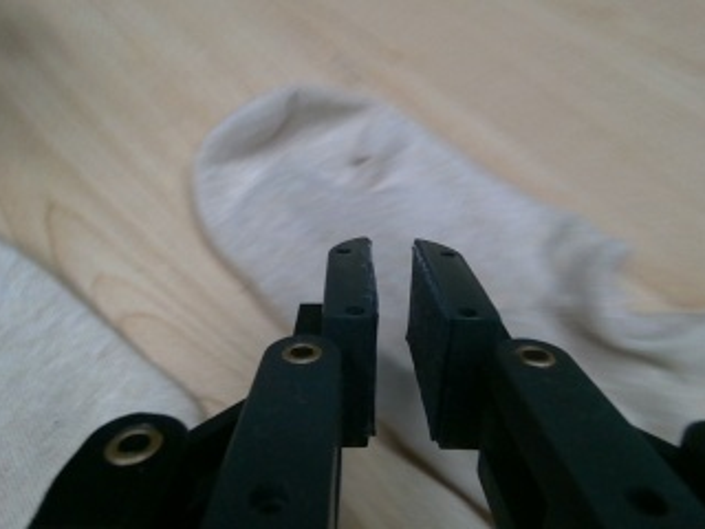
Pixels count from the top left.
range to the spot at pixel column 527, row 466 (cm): 6
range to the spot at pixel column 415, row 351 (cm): 9
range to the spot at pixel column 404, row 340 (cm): 11
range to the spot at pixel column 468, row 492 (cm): 11
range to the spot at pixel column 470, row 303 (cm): 8
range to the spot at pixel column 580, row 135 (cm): 17
